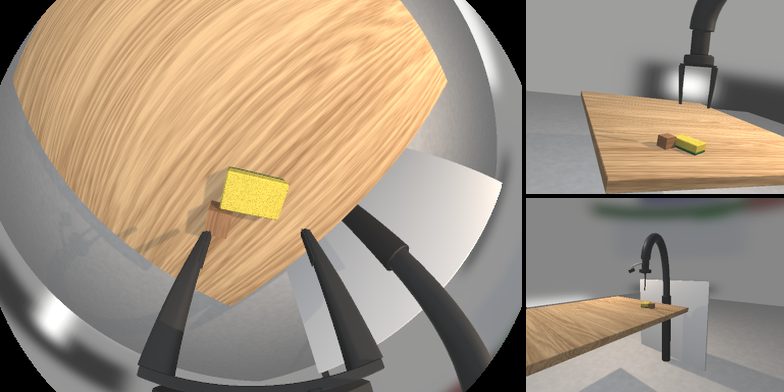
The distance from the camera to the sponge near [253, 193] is 23 centimeters.
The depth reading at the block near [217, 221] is 24 centimeters.
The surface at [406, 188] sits 54 centimeters from the camera.
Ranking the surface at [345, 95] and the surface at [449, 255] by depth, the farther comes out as the surface at [449, 255].
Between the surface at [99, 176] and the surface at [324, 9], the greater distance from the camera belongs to the surface at [99, 176].
